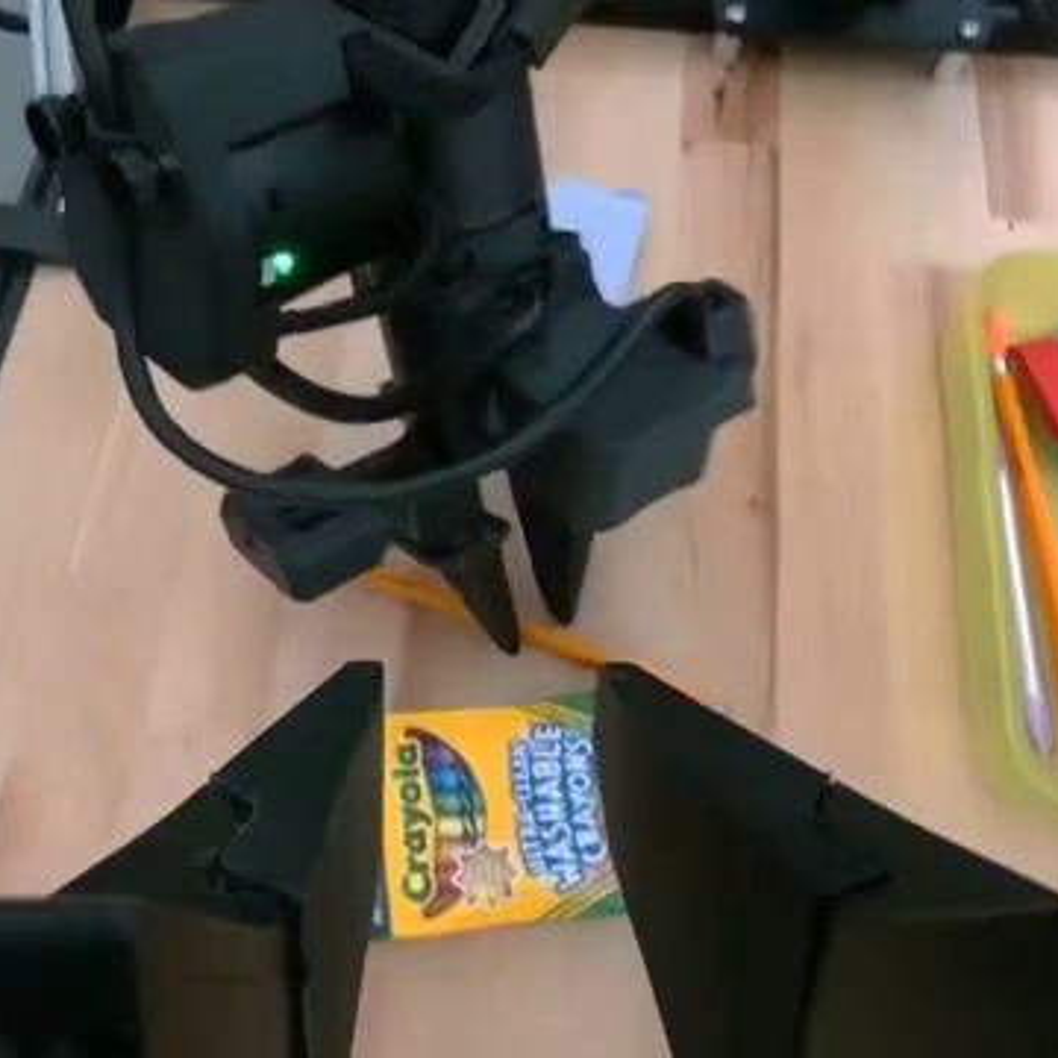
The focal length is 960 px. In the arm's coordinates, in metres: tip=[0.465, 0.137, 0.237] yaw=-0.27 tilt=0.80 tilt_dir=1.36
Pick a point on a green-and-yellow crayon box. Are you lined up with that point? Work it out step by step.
Green-and-yellow crayon box: pixel (498, 862)
Spot straight below the gripper: (484, 879)
Error right in the picture ≈ 0.005 m
Error up in the picture ≈ 0.005 m
Picture right, in the arm's axes = (cos(yaw), sin(yaw)) = (cos(-0.27), sin(-0.27)) = (0.964, -0.267)
Picture up, in the arm's axes = (-sin(yaw), cos(yaw)) = (0.267, 0.964)
Move = error right × picture right + error up × picture up = 0.005 × (0.964, -0.267) + 0.005 × (0.267, 0.964) = (0.006, 0.003) m
Goal = tip + move = (0.465, 0.137) + (0.006, 0.003) = (0.471, 0.140) m
Distance to move = √(0.006² + 0.003²) = 0.007 m
Lined up (within 0.02 m)? 0.007 < 0.02, so yes
